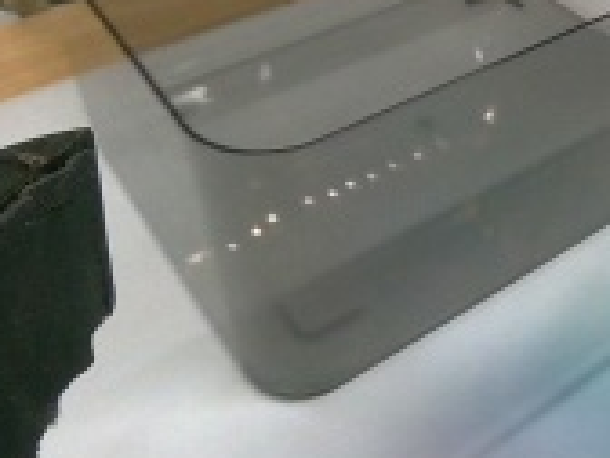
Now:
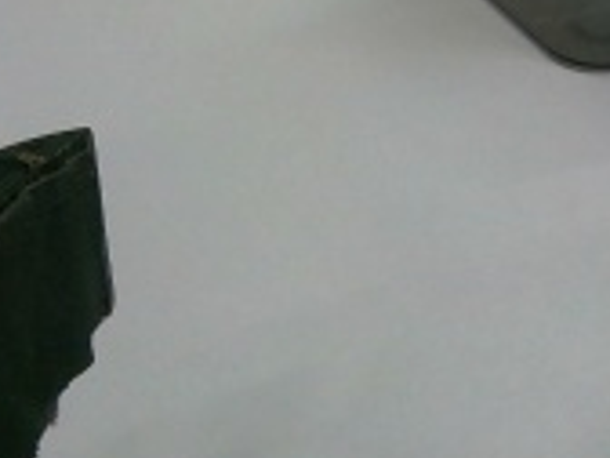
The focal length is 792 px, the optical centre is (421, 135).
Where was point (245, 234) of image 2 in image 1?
out of view
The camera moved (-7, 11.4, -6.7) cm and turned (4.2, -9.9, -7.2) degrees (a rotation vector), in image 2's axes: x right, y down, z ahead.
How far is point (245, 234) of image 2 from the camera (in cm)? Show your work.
Match in image 1: out of view, so can't triangulate
Estimated depth ≈ 22.4 cm
